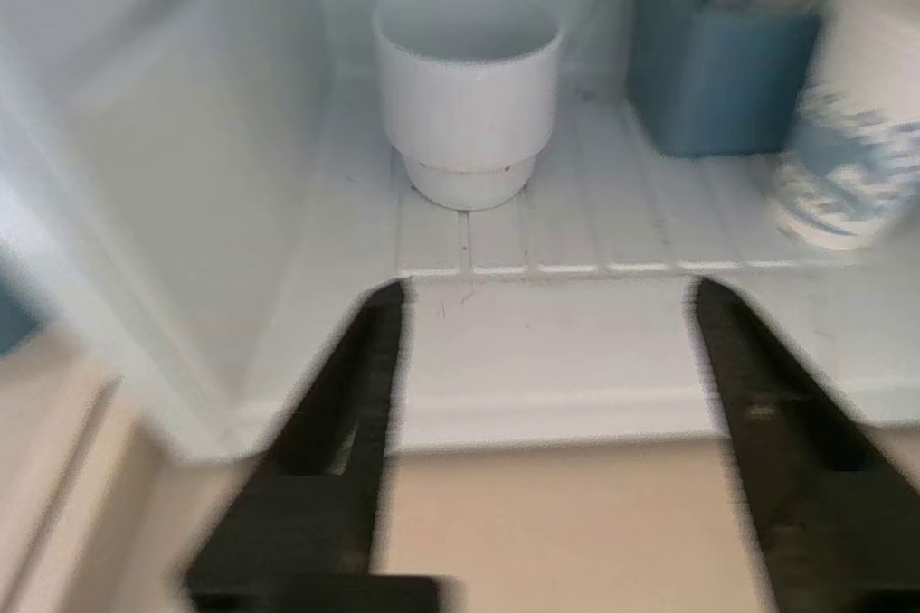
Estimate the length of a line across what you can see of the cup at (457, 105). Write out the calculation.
Actual size ~ 7.6 cm
Edge pixels: (382, 105), (555, 105)
Apparent size = 555 - 382 = 173 px
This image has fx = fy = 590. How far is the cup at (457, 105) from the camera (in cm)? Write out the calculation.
Distance from the camera = focal length * actual size / apparent size = 590 * 7.6 / 173 = 25.9 cm
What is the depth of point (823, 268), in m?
0.267
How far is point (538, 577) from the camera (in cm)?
23.1
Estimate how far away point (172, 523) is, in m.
0.238
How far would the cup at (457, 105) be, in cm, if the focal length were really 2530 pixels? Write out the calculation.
Distance from the camera = focal length * actual size / apparent size = 2530 * 7.6 / 173 = 111.1 cm
